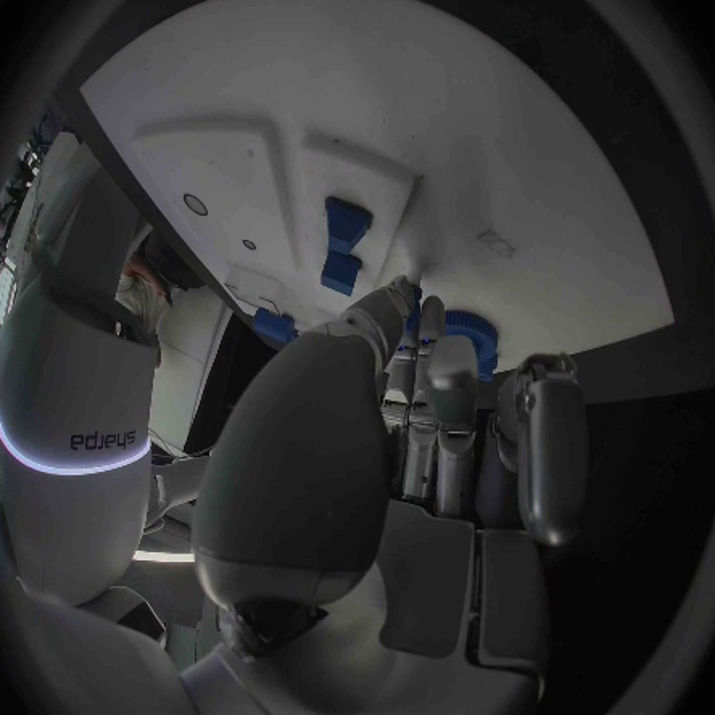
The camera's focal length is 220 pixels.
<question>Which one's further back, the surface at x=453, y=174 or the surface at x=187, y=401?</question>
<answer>surface at x=187, y=401</answer>
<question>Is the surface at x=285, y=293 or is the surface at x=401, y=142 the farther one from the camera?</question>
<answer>surface at x=285, y=293</answer>
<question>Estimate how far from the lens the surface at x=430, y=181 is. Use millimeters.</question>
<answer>79</answer>
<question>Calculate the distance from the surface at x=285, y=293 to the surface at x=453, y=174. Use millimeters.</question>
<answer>213</answer>
